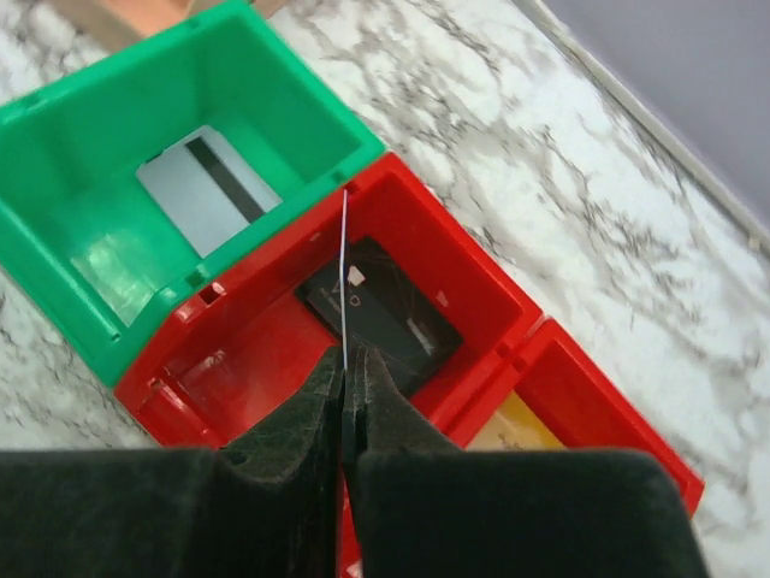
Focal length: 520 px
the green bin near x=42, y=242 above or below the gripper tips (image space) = above
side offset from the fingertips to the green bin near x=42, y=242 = left 15.1 centimeters
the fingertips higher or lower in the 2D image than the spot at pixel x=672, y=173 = lower
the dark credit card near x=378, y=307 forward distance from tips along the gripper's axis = 11.2 centimeters
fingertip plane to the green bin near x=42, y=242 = 9.7 centimeters
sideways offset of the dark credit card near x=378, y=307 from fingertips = right 1.0 centimeters
